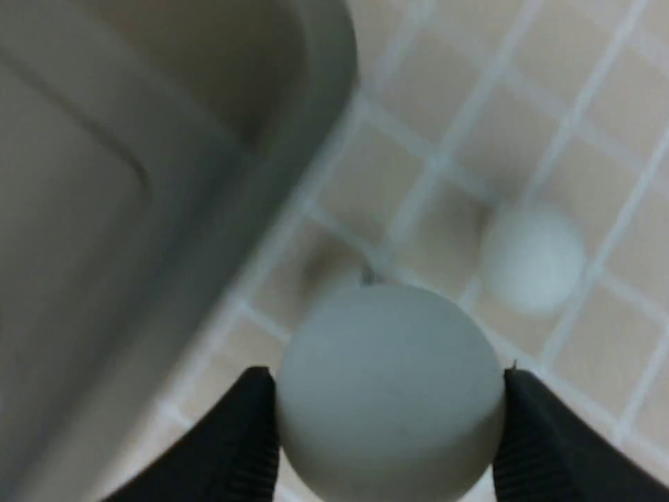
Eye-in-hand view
- how far apart the white table tennis ball near <389, 390> and pixel <624, 314>
In inches, please. A rough figure will do. Just the number.
= 8
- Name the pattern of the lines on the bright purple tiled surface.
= A grid, but the surface is beige, not purple.
- Which of the white table tennis ball near <389, 390> and pixel <419, 24> is at the front, depth-wise?
= white table tennis ball near <389, 390>
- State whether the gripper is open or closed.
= The gripper's jaws are apart, with a pale round object between them.
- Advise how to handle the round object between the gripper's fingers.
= Grip gently so it doesn't slip.
